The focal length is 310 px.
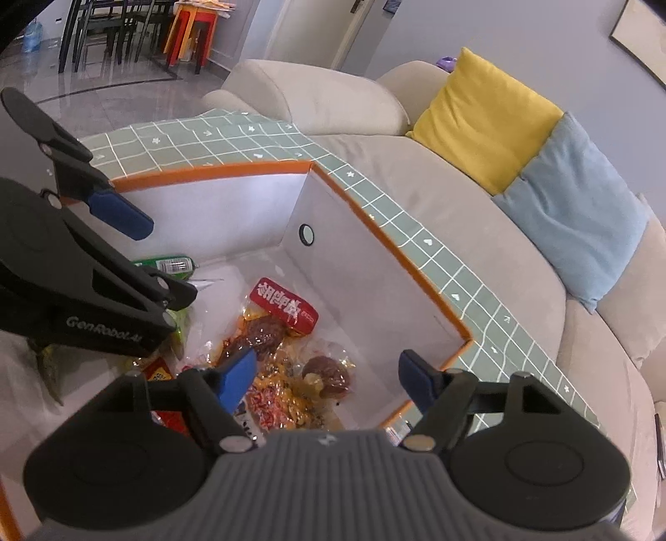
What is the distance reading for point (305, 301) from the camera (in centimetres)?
29.0

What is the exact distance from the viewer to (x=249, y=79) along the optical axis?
63.8 centimetres

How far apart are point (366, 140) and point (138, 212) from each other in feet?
2.146

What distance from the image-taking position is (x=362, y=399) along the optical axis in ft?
0.869

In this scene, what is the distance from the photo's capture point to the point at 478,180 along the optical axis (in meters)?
0.824

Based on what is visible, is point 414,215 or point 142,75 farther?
point 142,75

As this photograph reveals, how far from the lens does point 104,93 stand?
4.026 ft

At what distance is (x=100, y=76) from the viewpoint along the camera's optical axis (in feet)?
4.499

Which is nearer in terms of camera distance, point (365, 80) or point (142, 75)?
point (365, 80)

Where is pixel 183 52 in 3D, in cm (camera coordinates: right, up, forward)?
(-109.0, 171.0, 168.2)

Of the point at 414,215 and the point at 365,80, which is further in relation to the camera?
the point at 365,80

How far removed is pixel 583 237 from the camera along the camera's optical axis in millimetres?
625

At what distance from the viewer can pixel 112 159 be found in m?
0.338

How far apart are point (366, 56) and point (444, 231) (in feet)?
7.742

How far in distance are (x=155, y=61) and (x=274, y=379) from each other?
2773 mm

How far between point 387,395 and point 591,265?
745mm

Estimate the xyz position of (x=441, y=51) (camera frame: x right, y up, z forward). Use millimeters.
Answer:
(470, 961, 984)
